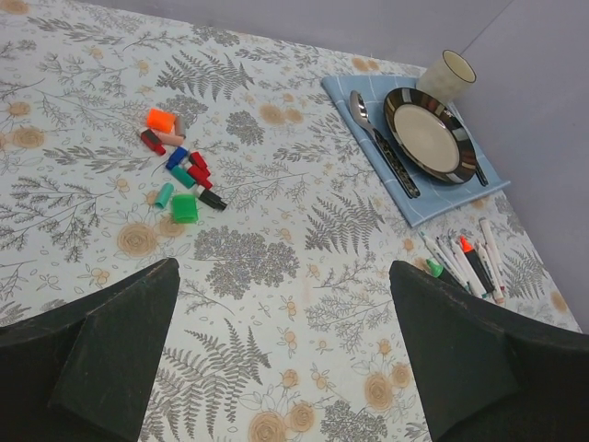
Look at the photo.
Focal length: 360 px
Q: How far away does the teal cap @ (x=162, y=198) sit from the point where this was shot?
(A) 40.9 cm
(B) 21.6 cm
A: A
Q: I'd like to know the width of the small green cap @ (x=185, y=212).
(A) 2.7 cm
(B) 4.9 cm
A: A
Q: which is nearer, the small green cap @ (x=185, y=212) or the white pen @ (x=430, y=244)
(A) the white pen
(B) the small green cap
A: B
